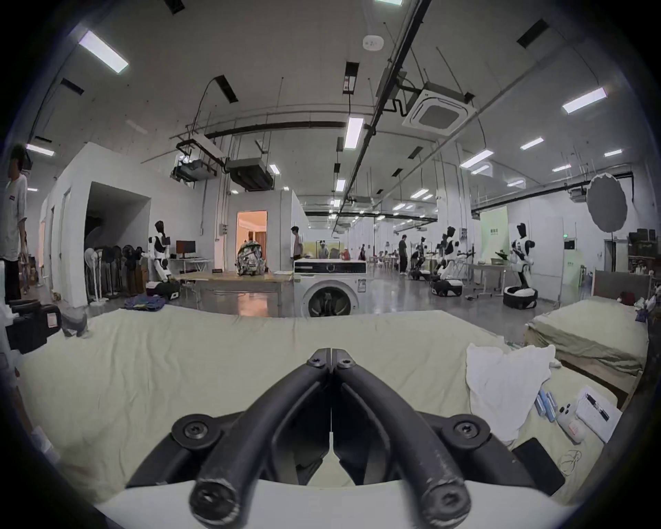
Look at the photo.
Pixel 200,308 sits 1.49 metres from the camera.
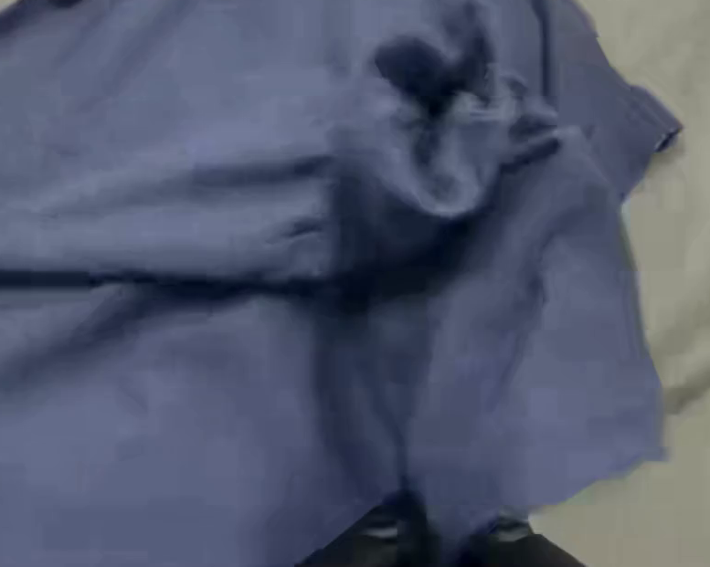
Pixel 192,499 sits 0.18 metres from the camera.
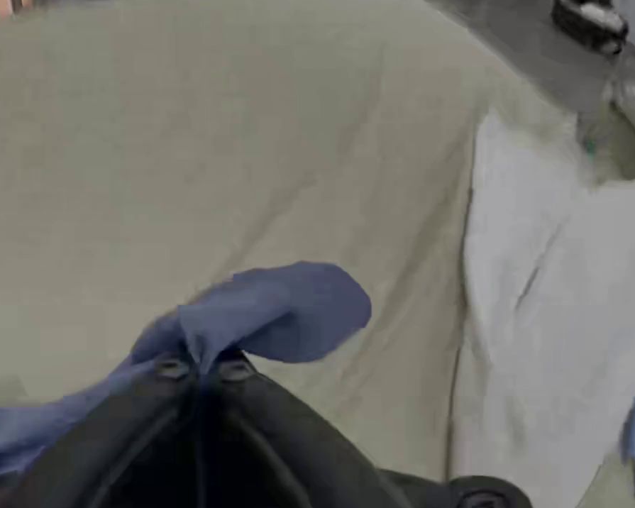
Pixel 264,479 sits 0.08 metres from the camera.
